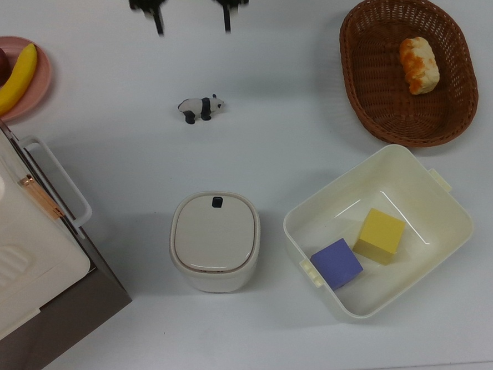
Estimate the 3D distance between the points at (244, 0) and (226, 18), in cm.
3.6
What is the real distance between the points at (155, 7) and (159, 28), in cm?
3.4
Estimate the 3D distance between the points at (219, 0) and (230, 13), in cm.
2.6
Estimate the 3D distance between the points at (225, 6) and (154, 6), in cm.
9.0
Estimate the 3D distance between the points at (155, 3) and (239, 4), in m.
0.105
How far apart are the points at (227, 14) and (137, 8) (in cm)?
11.3
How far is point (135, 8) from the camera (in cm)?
61.9
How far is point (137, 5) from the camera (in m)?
0.619
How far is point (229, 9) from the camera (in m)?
0.634
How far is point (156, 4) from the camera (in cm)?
61.9
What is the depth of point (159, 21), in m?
0.643
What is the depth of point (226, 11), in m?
0.639
